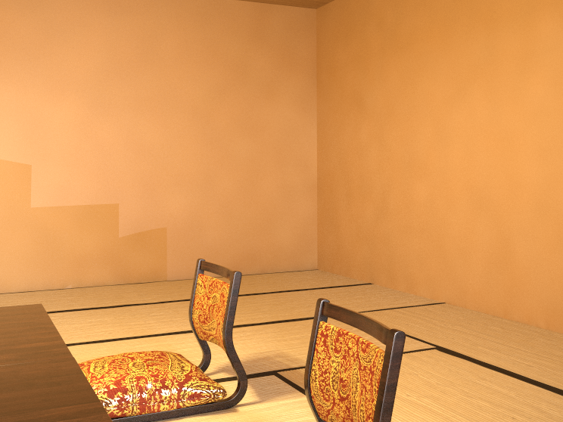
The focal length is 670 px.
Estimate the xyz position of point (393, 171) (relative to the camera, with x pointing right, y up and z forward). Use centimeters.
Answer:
(89, 32, 534)

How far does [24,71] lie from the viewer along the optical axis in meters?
5.35

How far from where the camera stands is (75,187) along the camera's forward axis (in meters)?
5.55

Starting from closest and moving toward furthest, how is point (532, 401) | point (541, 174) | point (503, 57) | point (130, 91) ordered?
point (532, 401) → point (541, 174) → point (503, 57) → point (130, 91)

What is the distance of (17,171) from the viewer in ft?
17.6

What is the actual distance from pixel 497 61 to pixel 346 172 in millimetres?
2004

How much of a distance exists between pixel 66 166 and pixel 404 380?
3600 mm

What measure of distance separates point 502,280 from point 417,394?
1.71 m

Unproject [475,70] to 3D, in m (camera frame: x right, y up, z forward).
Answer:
(1.28, 0.93, 4.44)

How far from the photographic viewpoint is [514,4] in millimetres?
4110

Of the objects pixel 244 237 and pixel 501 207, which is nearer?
pixel 501 207

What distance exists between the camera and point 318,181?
648 centimetres

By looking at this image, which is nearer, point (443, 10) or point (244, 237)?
point (443, 10)

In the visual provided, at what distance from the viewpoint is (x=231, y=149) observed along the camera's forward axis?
20.1ft

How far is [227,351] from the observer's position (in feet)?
8.64

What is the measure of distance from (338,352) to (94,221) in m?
4.11

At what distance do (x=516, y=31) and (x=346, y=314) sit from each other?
288 centimetres

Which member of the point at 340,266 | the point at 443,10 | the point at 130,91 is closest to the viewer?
the point at 443,10

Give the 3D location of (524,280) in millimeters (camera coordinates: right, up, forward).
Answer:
(1491, -429, 4095)

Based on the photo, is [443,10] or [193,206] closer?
[443,10]

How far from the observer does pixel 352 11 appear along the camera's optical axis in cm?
583

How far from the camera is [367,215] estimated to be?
570cm

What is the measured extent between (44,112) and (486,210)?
11.5 ft
